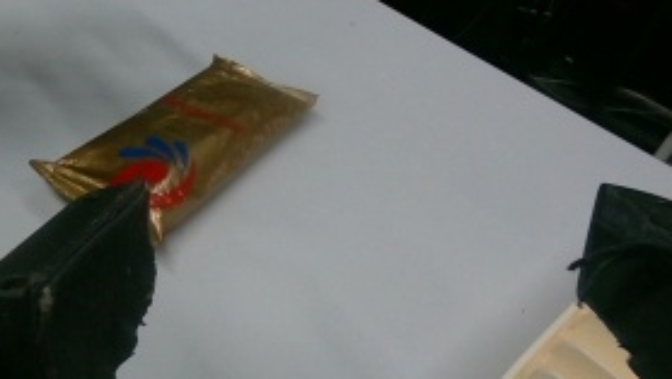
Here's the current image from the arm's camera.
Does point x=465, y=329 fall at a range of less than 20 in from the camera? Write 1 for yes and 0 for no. 1
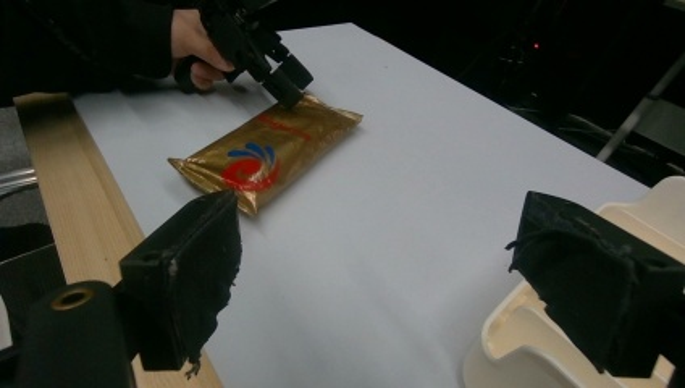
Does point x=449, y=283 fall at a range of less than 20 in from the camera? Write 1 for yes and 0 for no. 1
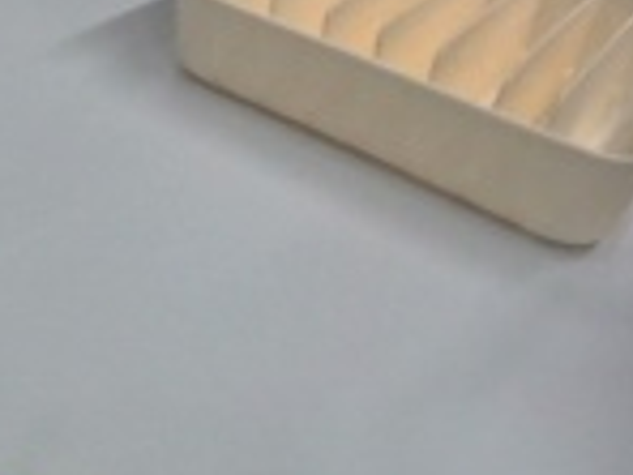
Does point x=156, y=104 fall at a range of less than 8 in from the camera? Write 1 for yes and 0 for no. 0
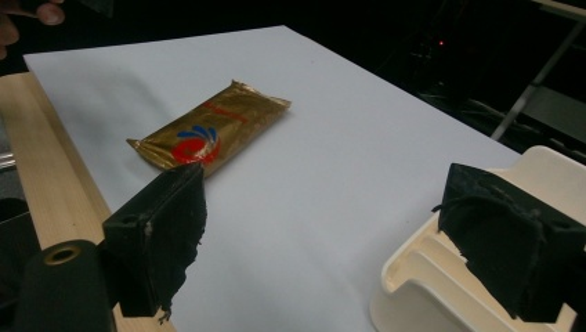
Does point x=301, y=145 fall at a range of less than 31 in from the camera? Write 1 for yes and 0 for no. 1
